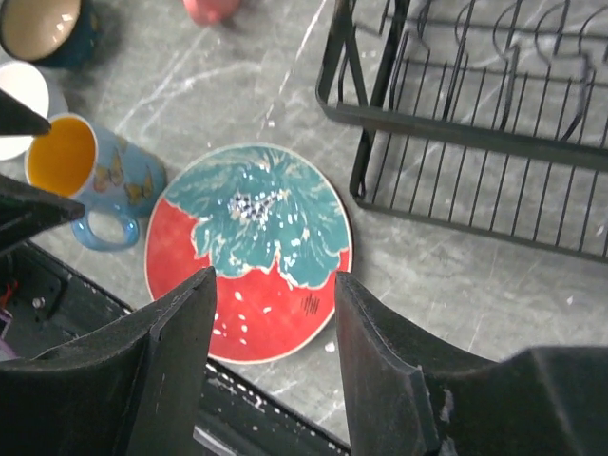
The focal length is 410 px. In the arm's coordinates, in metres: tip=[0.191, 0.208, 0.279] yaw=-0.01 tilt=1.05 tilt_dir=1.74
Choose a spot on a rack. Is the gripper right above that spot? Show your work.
Rack: at (518, 106)
Where the gripper would land: (366, 284)
Gap right in the image ~ 0.148 m
Gap up in the image ~ 0.167 m
Image right, in the arm's axes = (cos(yaw), sin(yaw)) = (cos(-0.01), sin(-0.01)) = (1.000, -0.010)
Image up, in the arm's axes = (-sin(yaw), cos(yaw)) = (0.010, 1.000)
Move = gap right * image right + gap up * image up = 0.148 * (1.000, -0.010) + 0.167 * (0.010, 1.000) = (0.150, 0.166) m
New position = tip + move = (0.191, 0.208) + (0.150, 0.166) = (0.341, 0.374) m
Length of the move = sqrt(0.150**2 + 0.166**2) = 0.224 m
Lined up (within 0.02 m)? 0.224 >= 0.02, so no
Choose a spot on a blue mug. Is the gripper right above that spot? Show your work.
Blue mug: at (73, 173)
Where the gripper would land: (366, 284)
Gap right in the image ~ -0.280 m
Gap up in the image ~ 0.111 m
Image right, in the arm's axes = (cos(yaw), sin(yaw)) = (cos(-0.01), sin(-0.01)) = (1.000, -0.010)
Image up, in the arm's axes = (-sin(yaw), cos(yaw)) = (0.010, 1.000)
Move = gap right * image right + gap up * image up = -0.280 * (1.000, -0.010) + 0.111 * (0.010, 1.000) = (-0.279, 0.114) m
New position = tip + move = (0.191, 0.208) + (-0.279, 0.114) = (-0.088, 0.322) m
Length of the move = sqrt((-0.279)**2 + 0.114**2) = 0.301 m
Lined up (within 0.02 m)? 0.301 >= 0.02, so no
